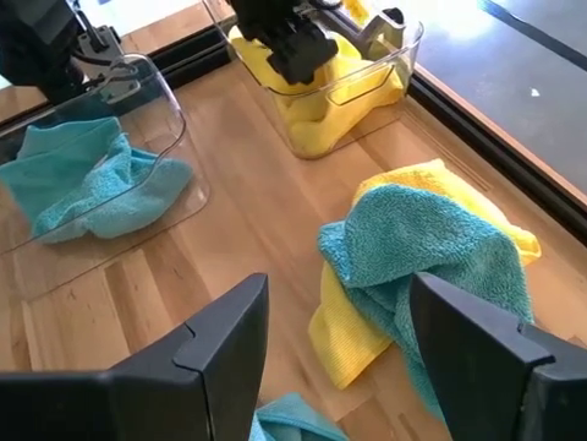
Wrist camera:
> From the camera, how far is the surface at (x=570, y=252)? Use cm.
approximately 35.1 cm
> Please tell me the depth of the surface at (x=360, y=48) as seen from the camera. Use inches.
approximately 21.2 in
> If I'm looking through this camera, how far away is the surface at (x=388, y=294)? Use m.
approximately 0.314 m
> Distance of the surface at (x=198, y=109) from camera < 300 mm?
no
